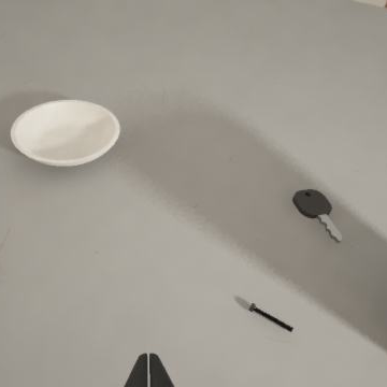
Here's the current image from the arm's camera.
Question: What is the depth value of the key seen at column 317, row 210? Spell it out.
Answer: twenty-six centimetres

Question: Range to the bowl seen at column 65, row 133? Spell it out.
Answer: twenty-eight centimetres

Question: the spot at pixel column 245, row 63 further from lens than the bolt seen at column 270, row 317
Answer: yes

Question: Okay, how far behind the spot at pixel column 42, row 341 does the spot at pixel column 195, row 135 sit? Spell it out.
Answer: fourteen centimetres

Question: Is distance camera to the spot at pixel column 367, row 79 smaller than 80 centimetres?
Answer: yes

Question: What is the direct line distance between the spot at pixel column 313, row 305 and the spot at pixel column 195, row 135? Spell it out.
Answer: sixteen centimetres

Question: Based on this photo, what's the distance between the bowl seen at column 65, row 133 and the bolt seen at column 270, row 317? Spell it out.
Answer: twenty centimetres

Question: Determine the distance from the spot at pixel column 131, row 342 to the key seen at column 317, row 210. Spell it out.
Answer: fifteen centimetres

